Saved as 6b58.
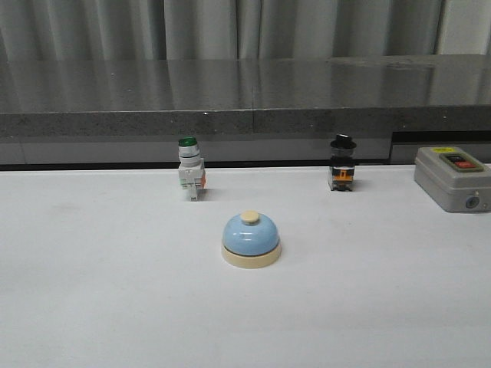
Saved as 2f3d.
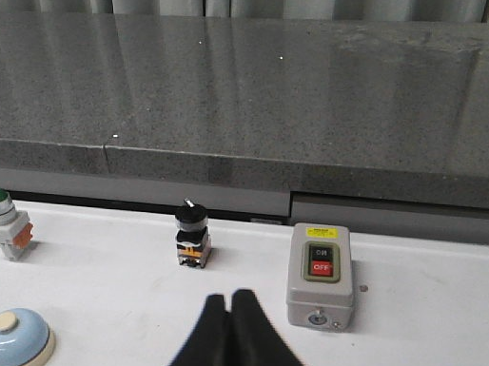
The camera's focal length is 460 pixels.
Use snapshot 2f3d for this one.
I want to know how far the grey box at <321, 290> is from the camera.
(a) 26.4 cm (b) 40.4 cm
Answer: b
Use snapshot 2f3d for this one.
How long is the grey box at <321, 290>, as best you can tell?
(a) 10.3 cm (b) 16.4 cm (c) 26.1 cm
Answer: a
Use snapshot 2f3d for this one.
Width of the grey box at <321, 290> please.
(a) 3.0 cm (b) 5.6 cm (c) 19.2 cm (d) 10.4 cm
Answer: b
